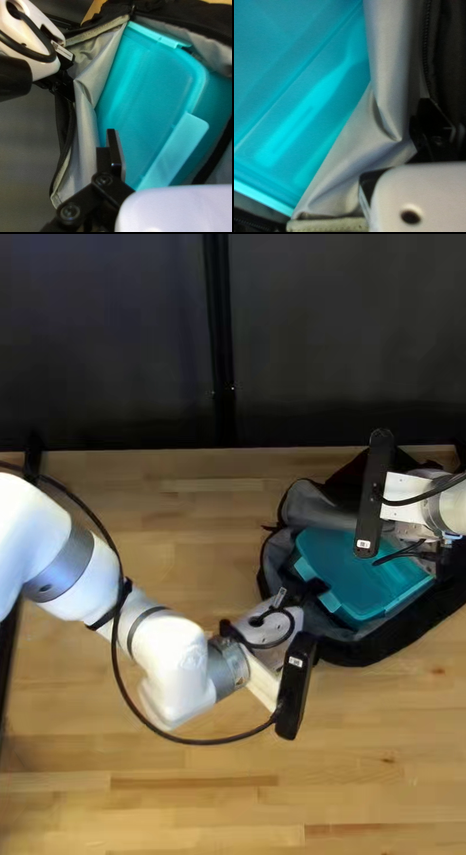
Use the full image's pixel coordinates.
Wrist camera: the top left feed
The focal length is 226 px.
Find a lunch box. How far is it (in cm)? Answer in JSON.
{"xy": [154, 90], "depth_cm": 24.1}
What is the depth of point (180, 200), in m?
0.075
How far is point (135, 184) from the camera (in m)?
0.247
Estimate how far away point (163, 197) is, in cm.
7.6
